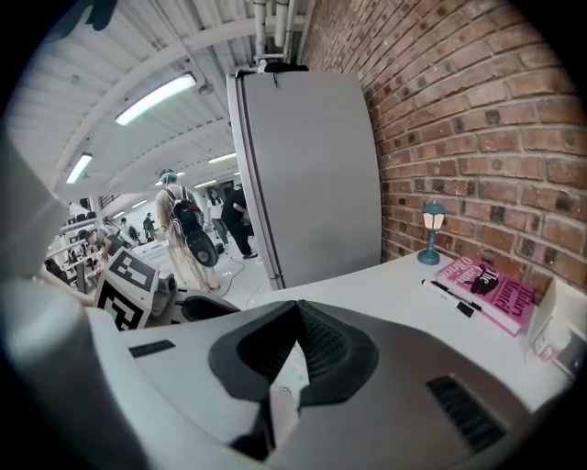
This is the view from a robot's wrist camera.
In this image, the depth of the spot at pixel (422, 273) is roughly 30.3 cm.
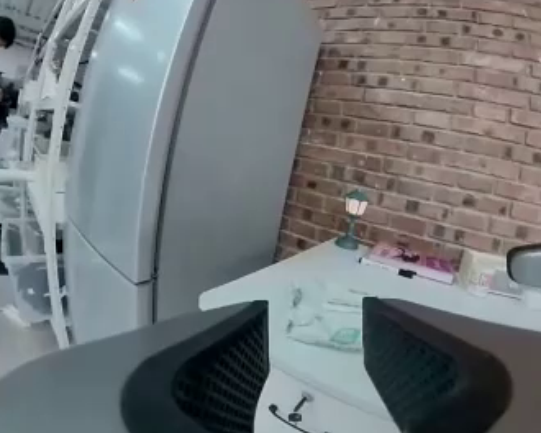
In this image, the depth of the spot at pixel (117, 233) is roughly 48.6 cm.
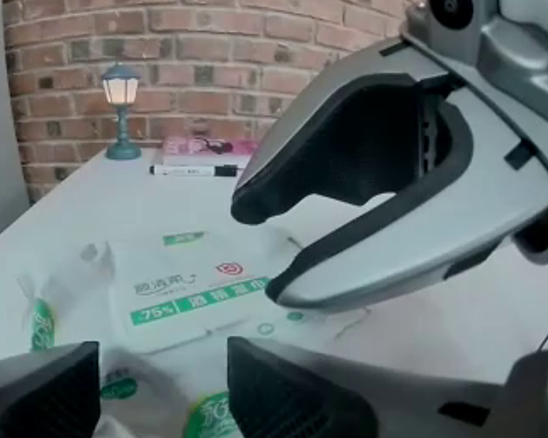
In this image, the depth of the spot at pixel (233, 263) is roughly 15.5 cm.
